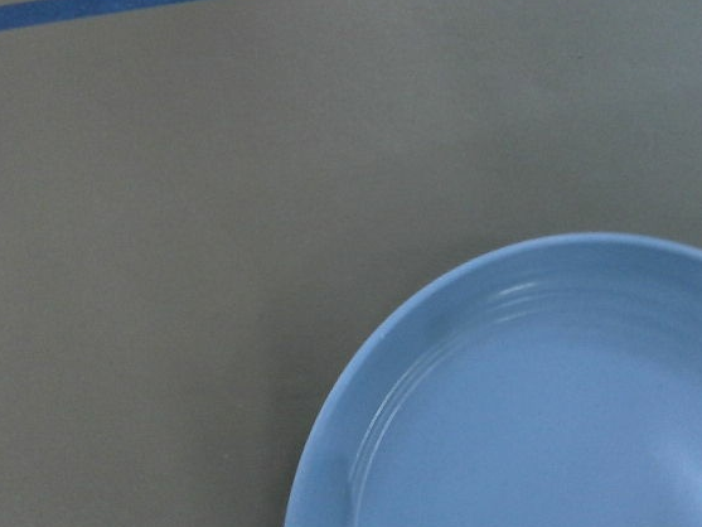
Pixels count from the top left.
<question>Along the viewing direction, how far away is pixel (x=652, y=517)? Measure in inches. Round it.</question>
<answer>8</answer>
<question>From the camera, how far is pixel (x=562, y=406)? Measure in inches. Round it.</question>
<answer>8</answer>
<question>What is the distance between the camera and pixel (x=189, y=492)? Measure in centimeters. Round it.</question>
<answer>18</answer>
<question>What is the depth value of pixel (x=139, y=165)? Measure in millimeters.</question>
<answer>196</answer>
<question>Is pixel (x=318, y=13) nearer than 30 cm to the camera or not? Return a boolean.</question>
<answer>true</answer>
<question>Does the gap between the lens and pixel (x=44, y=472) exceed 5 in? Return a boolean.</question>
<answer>true</answer>
